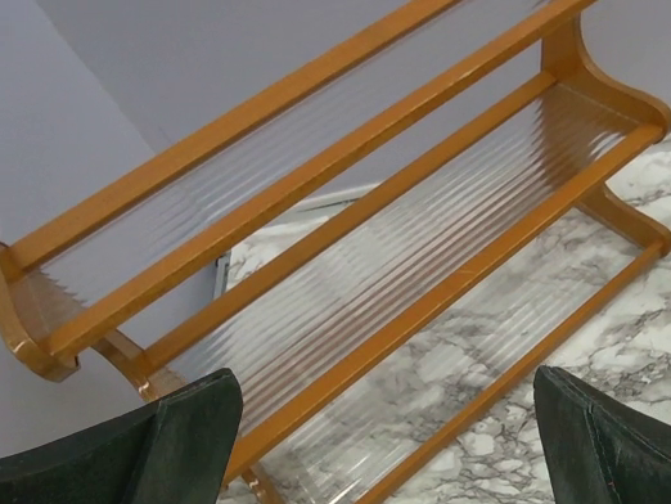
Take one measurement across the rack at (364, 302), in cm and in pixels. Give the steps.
True size: about 33.2 cm
Opposite edges: (239, 105), (498, 398)
Size in the image = sqrt((498 - 239)^2 + (398 - 105)^2) = 391 px
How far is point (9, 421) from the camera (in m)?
0.36
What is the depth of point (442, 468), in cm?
48.1
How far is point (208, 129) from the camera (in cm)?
33.5
